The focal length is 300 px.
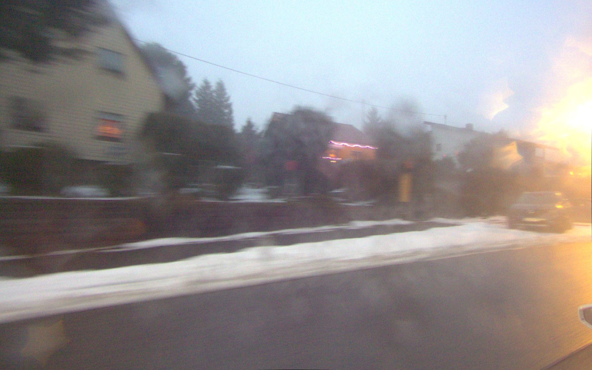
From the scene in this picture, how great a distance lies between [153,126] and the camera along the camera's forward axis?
12919mm

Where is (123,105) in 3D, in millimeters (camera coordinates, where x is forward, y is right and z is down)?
(14156, -8155, -3666)

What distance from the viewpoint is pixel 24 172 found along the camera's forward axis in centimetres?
602

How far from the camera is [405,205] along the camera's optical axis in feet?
43.4

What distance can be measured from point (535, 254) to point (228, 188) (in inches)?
315

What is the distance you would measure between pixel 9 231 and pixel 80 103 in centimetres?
976

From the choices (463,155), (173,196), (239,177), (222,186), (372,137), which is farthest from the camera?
(463,155)

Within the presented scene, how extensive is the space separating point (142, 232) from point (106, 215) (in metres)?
0.79

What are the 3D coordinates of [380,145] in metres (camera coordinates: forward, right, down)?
(12.44, 3.34, -1.64)

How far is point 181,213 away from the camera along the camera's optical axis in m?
7.34

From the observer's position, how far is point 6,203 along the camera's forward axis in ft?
18.1

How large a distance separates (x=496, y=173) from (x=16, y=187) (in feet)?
77.9

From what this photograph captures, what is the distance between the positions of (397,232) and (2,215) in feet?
28.3

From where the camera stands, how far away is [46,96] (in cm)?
1243

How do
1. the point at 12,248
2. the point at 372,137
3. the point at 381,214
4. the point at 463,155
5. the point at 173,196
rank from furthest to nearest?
the point at 463,155, the point at 372,137, the point at 381,214, the point at 173,196, the point at 12,248

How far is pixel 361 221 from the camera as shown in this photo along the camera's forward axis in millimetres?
11154

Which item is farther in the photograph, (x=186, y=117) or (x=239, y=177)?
(x=186, y=117)

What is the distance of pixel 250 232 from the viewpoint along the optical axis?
832 centimetres

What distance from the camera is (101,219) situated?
631 cm

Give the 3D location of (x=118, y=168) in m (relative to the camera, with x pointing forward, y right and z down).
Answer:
(6.95, -4.12, -0.42)

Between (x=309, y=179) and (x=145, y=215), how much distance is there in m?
7.95

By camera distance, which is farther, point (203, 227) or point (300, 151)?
point (300, 151)

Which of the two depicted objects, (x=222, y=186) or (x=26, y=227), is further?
(x=222, y=186)
